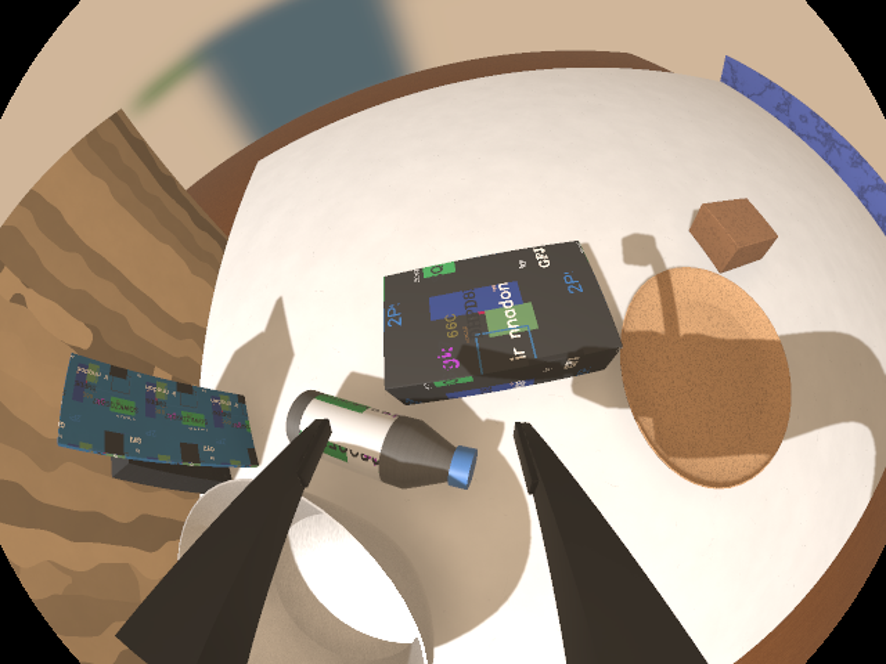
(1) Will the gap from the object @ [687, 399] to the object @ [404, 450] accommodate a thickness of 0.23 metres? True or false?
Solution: false
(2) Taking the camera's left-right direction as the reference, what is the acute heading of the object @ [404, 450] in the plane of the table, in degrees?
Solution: 15
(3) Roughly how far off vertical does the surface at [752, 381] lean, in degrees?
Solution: 90
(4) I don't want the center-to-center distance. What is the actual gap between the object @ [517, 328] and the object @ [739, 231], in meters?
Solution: 0.19
